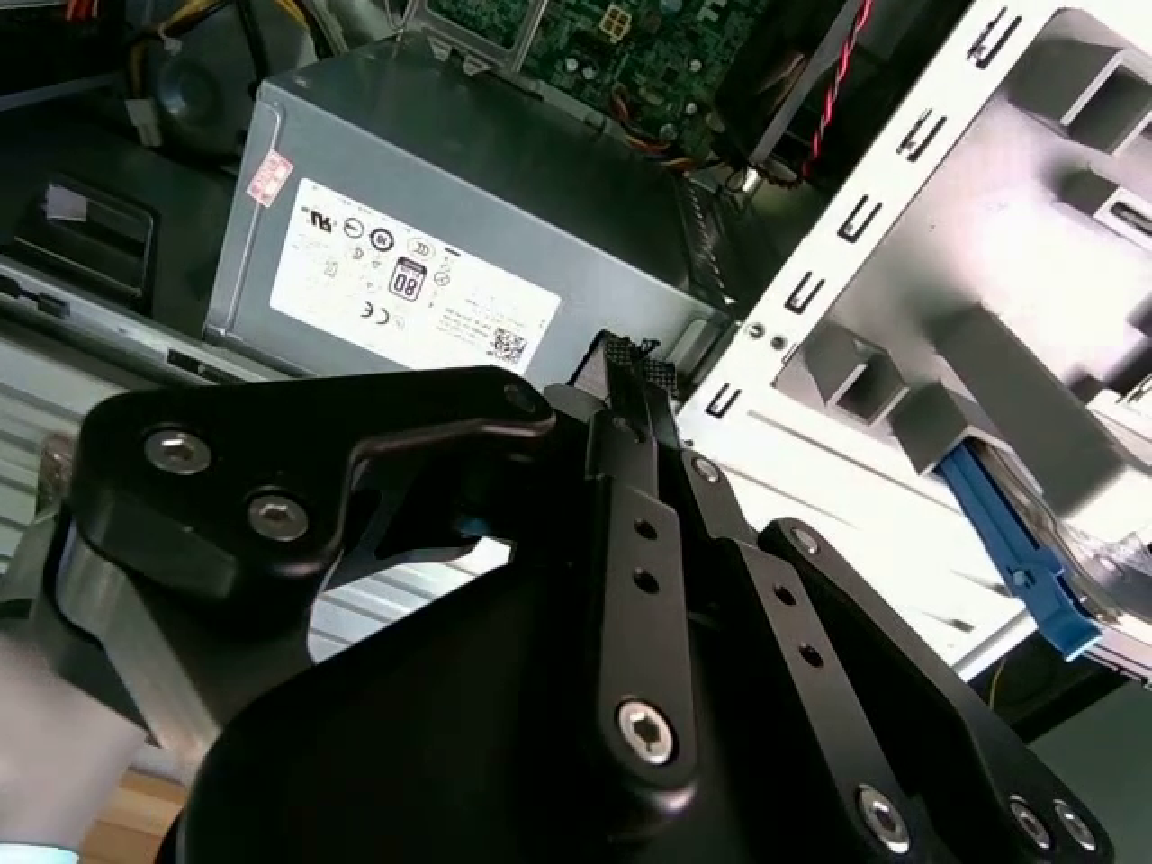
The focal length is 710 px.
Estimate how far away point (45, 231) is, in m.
0.20
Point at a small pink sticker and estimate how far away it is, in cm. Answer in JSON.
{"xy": [274, 171], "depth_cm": 18.8}
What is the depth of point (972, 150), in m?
0.32
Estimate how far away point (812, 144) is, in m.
0.17
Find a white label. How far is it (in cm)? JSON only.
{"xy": [362, 278], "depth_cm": 20.4}
